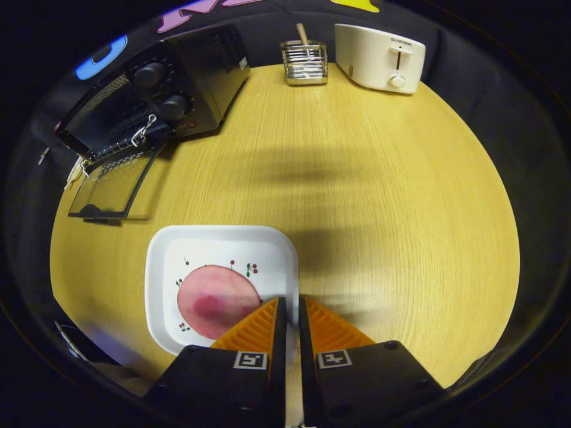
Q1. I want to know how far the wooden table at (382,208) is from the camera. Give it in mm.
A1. 168mm

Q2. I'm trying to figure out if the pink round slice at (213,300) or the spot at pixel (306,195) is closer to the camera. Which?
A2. the pink round slice at (213,300)

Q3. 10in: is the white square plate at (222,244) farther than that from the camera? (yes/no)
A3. no

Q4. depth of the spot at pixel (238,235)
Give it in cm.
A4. 16.5cm

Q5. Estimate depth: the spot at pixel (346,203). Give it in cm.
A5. 17.5cm

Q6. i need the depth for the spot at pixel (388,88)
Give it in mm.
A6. 223mm

